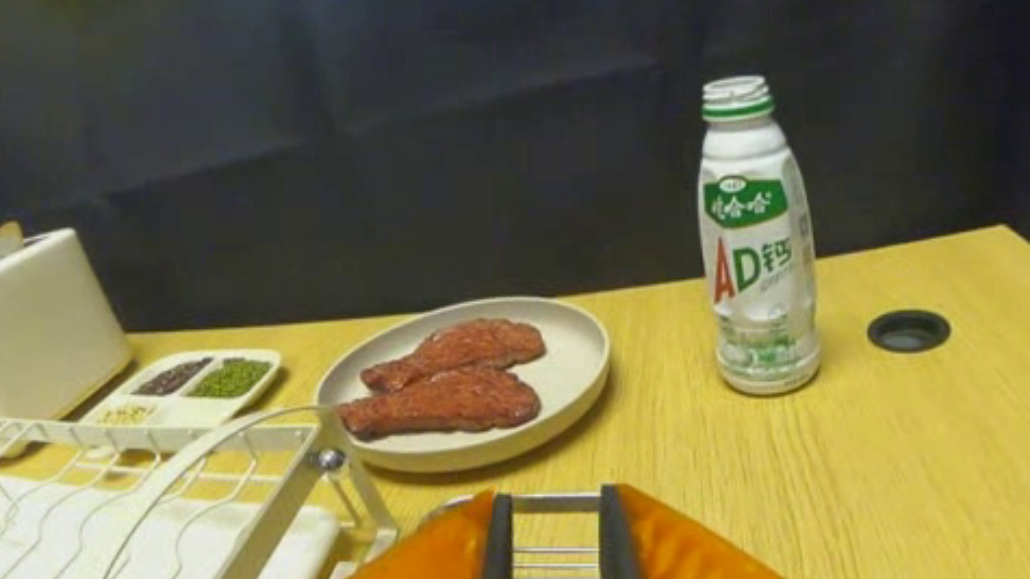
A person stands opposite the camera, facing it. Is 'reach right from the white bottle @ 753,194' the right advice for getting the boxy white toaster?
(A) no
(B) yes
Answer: (B)
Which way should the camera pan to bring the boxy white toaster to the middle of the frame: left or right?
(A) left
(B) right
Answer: (A)
